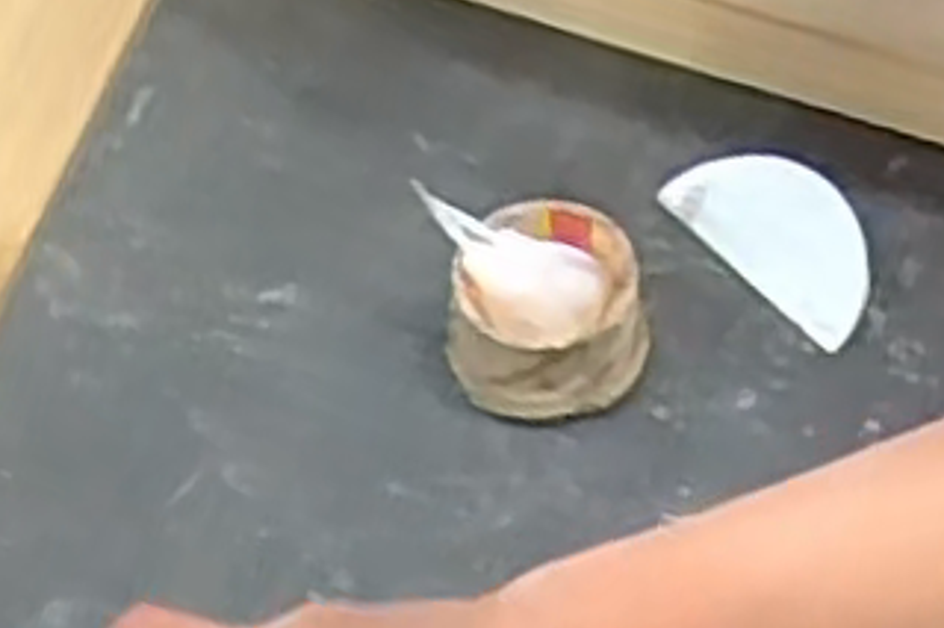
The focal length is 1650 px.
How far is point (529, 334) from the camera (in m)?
0.721
